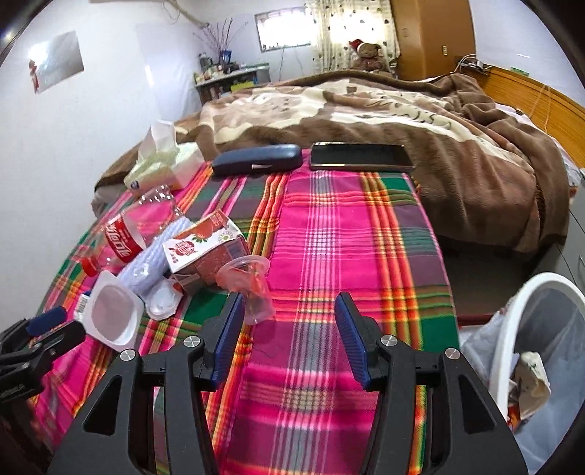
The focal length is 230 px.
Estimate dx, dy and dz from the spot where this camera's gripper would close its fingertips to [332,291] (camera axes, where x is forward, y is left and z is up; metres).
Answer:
(0.044, -0.035, -0.002)

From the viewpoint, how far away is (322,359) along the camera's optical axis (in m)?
0.14

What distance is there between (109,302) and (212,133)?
0.58 m

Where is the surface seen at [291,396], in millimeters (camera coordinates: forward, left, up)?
(122, -4, -99)

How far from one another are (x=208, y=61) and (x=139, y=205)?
2.62 metres

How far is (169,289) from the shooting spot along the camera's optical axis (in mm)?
195

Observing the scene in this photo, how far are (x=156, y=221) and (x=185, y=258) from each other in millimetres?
98

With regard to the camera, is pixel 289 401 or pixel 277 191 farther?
pixel 277 191

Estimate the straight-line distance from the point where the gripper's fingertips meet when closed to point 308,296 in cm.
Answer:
4.8

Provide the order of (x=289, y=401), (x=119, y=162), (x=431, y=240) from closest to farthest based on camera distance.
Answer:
(x=289, y=401)
(x=431, y=240)
(x=119, y=162)

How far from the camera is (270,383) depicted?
0.426ft

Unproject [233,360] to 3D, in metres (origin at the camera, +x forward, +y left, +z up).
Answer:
(0.145, 0.038, -0.085)

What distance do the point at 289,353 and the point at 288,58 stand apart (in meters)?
2.69

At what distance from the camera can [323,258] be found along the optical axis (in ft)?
0.65

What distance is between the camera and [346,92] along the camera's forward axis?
1.02m

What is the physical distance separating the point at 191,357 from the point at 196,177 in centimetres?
36.2

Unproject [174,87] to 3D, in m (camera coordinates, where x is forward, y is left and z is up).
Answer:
(1.519, 1.036, 1.441)

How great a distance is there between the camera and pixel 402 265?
0.18 m

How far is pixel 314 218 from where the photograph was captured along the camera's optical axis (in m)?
0.24

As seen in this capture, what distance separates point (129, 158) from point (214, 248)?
0.65m

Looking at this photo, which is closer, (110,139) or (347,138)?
(347,138)

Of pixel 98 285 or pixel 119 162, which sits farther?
pixel 119 162

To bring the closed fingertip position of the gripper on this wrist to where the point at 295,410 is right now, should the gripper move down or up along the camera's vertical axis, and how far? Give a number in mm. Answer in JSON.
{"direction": "down", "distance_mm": 70}

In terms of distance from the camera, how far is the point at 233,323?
0.306 feet

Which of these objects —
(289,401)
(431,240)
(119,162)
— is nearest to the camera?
(289,401)

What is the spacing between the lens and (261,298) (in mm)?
154

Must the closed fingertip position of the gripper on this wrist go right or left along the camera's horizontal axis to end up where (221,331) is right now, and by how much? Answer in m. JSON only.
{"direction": "left", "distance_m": 0.027}
